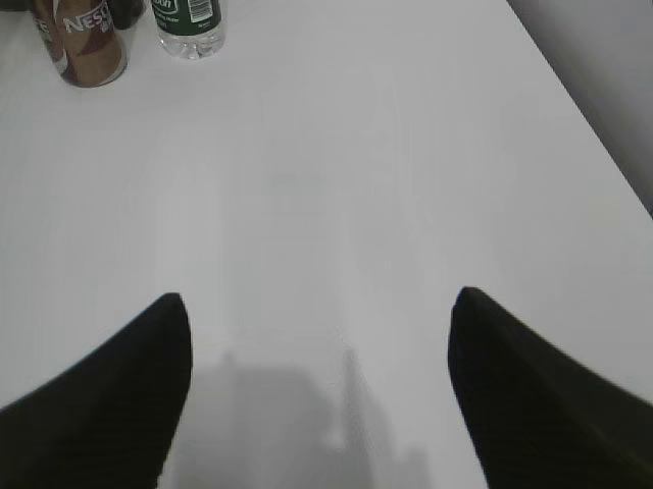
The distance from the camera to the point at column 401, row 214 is 0.350 meters.
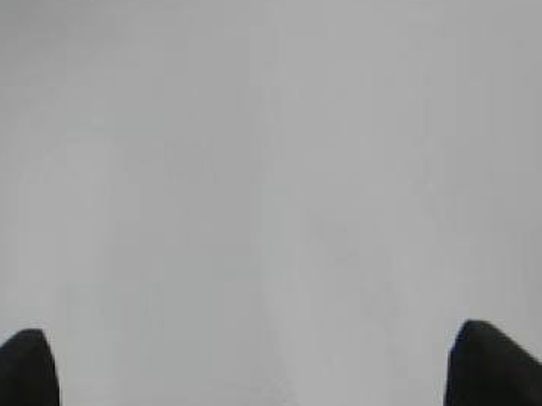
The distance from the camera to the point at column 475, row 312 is 0.320 meters.
